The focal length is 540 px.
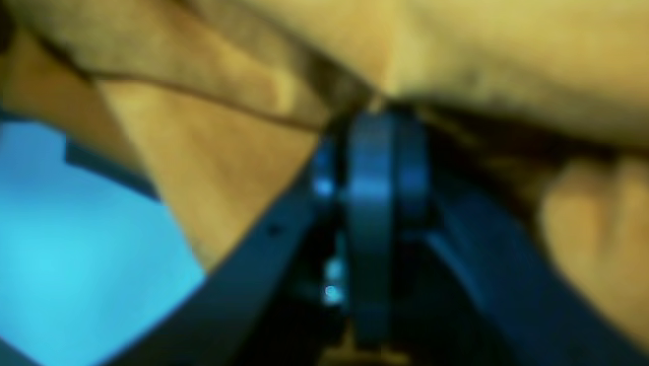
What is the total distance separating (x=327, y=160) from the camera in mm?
95

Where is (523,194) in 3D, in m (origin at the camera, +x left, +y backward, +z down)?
(-0.037, -0.097, 0.002)

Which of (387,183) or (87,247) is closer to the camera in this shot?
(387,183)

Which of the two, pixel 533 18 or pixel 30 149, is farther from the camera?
pixel 30 149

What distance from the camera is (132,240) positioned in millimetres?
152

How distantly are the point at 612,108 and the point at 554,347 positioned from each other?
37 mm

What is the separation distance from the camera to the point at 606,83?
0.07m

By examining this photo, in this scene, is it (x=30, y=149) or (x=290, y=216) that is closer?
(x=290, y=216)

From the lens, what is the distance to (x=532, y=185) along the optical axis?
0.10 m

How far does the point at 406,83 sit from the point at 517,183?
0.03m

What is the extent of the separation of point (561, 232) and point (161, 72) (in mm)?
91

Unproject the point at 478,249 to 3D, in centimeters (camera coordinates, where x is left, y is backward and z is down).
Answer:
(-2.2, -7.6, 1.0)

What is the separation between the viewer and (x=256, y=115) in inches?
4.82

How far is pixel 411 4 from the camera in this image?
9.2 centimetres

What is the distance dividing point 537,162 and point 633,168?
0.02 m

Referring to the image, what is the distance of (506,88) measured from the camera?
0.273ft

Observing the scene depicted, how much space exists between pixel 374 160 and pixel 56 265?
0.12 meters

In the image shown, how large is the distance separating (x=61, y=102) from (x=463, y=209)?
0.351 feet

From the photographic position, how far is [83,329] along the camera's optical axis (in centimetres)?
16.5

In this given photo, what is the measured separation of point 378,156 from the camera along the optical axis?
0.09 meters

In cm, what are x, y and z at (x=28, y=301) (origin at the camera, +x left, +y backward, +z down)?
(9.0, -17.6, 3.6)
